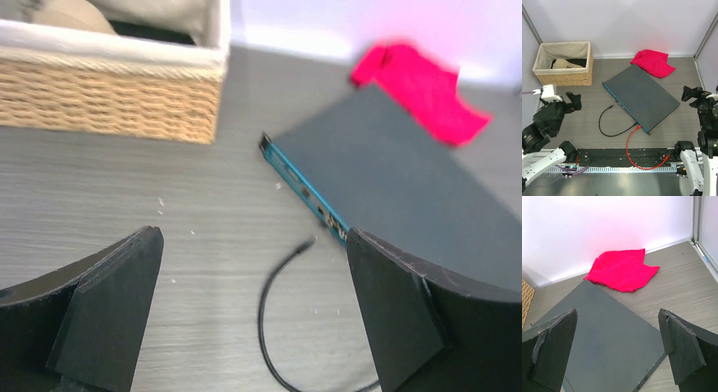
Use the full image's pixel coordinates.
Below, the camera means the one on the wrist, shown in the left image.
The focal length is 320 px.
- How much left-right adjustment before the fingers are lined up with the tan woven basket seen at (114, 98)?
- left by 19.2 cm
